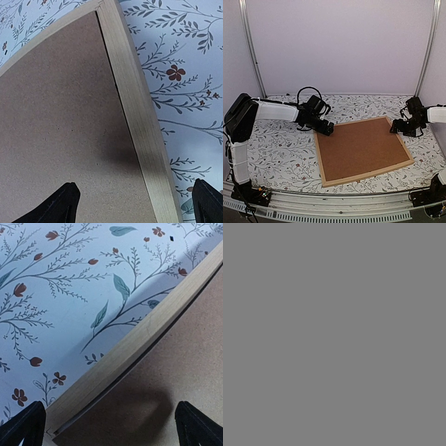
Tell me the horizontal and vertical moves to align the end effector with the strip at 135,116. Use centimeters. Positive means right and down.
Answer: [0, -3]
Relative to the gripper's current aim, how far over and up or down is the board at 52,116 (centimeters)? Count right and down as positive.
Answer: [-8, -2]
Along the viewing direction, how far away is the board at 52,116 (centimeters)?
Answer: 14
How much further along its pointing direction must the tool tip go to reach the level of the strip at 135,116 (centimeters)?
Answer: 4
